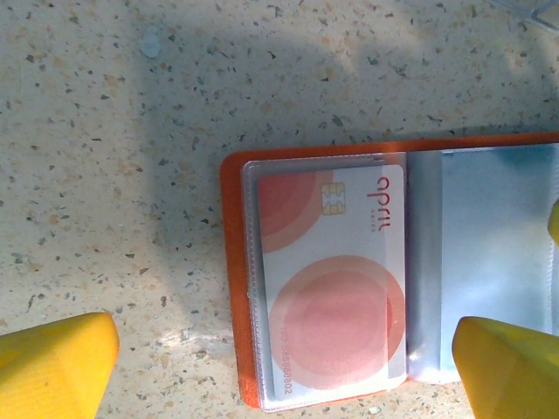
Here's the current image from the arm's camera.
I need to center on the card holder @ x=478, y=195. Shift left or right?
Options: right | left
right
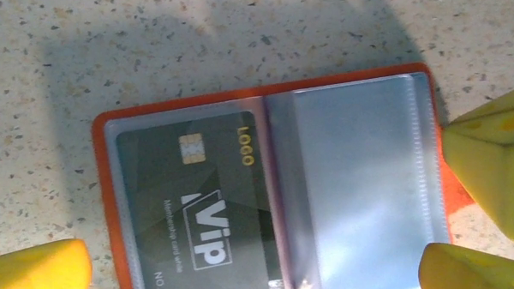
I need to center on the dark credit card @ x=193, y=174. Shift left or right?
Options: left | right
left
